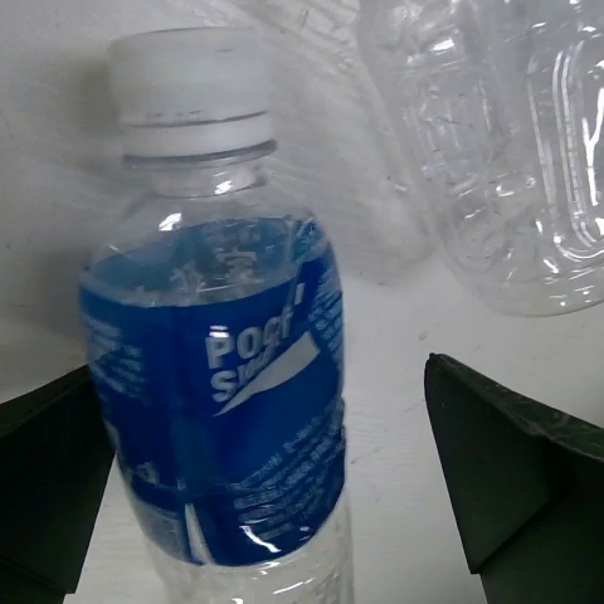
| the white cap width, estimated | 3.9 cm. |
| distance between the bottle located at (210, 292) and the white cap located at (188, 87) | 6.6 cm. |
